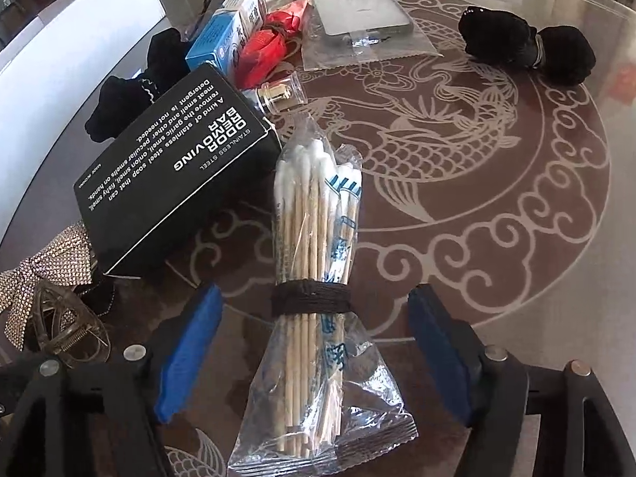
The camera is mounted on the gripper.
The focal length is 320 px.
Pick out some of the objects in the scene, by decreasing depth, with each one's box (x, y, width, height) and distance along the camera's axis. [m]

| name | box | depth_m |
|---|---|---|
| black fabric bundle | [85, 28, 106, 114] | 0.185 |
| blue and white box | [185, 11, 62, 69] | 0.182 |
| small glass bottle | [242, 72, 65, 45] | 0.178 |
| black fabric bundle | [458, 6, 138, 81] | 0.155 |
| black cardboard box | [74, 64, 207, 213] | 0.129 |

